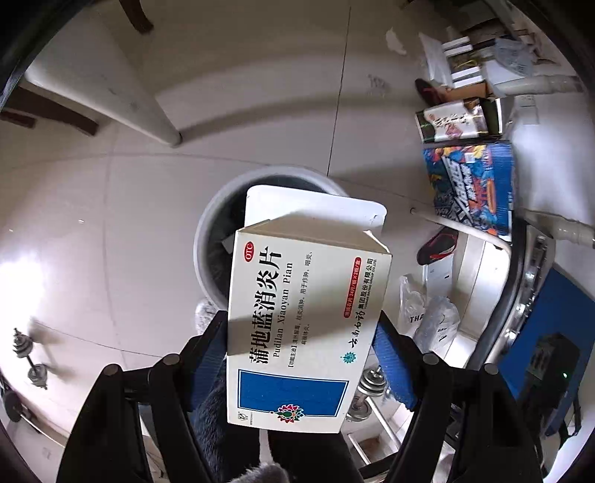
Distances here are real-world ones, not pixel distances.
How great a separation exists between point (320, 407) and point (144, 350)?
2.318 feet

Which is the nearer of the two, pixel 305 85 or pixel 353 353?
pixel 353 353

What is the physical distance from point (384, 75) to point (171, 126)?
647 millimetres

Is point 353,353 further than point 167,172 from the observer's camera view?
No

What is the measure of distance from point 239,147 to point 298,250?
49.9 centimetres

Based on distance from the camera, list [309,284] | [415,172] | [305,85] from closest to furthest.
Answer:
[309,284]
[305,85]
[415,172]

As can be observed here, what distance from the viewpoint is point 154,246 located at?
498 mm

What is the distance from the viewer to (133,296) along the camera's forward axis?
50.8 cm

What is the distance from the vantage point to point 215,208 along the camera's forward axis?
0.916 feet

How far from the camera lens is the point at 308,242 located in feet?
0.314

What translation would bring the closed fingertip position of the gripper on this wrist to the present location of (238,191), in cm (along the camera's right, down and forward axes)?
(-8.2, -11.8, 16.4)

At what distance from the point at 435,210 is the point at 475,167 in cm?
25.6

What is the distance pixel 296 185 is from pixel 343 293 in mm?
272

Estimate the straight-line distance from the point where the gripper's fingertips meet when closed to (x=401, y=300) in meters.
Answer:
0.696

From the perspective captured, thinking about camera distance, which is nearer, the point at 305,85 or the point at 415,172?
the point at 305,85

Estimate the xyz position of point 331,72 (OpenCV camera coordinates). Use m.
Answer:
(0.091, -0.516, 0.498)

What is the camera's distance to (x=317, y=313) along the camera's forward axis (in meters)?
0.099

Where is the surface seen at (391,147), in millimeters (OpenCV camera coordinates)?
(284, -323, 607)

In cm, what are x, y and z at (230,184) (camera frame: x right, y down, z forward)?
(-8.7, -8.7, 27.4)

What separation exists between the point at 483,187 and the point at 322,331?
662 millimetres

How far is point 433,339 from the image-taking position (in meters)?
0.750

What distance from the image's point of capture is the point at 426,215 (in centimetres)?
62.1

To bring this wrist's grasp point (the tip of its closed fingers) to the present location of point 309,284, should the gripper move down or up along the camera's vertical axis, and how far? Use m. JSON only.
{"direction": "up", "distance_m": 0.021}

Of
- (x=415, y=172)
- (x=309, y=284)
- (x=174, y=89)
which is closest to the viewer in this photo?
(x=309, y=284)

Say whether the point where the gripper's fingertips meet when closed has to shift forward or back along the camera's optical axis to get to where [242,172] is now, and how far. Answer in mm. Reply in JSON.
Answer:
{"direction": "forward", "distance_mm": 388}

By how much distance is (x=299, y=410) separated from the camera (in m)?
0.105

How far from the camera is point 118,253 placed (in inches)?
18.52
